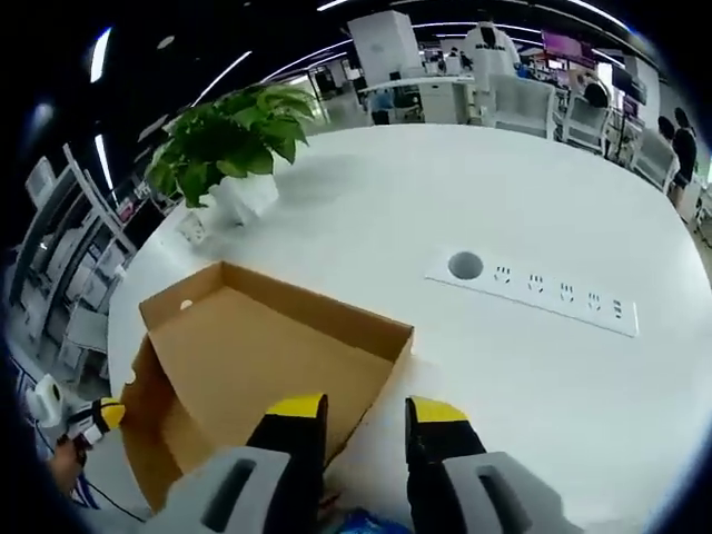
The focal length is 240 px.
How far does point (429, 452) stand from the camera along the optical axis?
0.063 metres

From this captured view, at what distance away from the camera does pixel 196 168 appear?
27.3cm

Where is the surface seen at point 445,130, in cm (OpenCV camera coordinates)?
(23.4, -46.4, 55.6)

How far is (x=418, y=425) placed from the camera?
0.263ft

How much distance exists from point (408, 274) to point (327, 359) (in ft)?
0.439

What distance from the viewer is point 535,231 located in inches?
10.13

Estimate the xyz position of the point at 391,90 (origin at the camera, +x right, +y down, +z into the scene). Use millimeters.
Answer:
(402, -3244, 2857)

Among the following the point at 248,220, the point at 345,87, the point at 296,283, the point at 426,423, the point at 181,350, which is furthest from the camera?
the point at 345,87

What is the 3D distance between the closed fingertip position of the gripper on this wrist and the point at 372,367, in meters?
0.076

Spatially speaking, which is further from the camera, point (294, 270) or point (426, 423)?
point (294, 270)

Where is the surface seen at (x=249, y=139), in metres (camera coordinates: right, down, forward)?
(-0.213, -0.269, 0.328)

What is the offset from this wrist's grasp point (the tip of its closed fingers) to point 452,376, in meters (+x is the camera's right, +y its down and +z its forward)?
(0.065, 0.025, 0.061)

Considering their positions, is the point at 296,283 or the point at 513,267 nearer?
the point at 513,267

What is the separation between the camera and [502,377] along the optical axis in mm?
174

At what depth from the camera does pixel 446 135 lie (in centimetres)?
52.7

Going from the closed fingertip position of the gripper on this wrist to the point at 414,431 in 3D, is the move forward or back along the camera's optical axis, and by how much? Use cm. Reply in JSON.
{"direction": "back", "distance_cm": 5.0}

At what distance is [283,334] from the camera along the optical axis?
0.230 metres

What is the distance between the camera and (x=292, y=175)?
0.583 metres

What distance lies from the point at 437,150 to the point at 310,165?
1.145 feet

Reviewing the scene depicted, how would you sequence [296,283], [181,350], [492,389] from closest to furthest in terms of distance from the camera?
[492,389] → [181,350] → [296,283]

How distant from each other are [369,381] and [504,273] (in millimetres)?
188

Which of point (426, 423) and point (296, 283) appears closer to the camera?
point (426, 423)

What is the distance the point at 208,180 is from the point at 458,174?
464 millimetres

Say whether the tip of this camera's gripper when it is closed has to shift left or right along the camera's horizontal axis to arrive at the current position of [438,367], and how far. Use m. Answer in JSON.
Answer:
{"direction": "right", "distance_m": 0.054}

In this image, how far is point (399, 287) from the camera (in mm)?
262

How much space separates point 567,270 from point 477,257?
0.410 ft

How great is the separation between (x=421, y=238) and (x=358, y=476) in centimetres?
28.1
